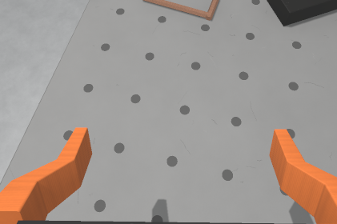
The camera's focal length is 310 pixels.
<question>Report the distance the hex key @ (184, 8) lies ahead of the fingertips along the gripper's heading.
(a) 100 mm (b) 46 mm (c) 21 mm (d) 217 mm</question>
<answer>d</answer>
